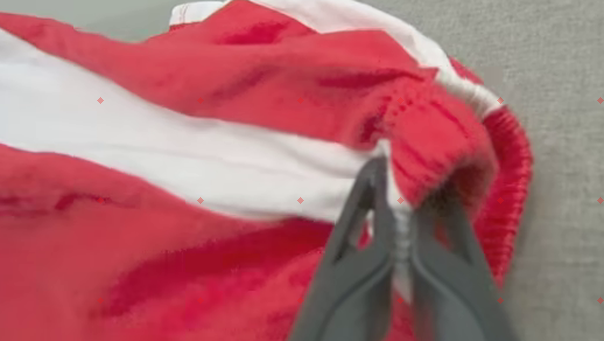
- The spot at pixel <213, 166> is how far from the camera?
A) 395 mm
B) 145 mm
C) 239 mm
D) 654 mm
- B
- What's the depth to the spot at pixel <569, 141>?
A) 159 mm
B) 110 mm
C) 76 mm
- A
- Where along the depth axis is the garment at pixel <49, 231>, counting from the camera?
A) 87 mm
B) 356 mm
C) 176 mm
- C
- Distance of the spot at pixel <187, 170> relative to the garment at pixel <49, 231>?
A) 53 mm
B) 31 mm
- A
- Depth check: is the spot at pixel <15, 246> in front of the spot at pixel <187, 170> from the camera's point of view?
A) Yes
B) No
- B
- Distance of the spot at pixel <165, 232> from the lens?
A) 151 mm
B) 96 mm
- A
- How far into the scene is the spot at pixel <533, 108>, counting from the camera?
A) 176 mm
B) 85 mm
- A
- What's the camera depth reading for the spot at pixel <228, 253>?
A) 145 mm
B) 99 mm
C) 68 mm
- A
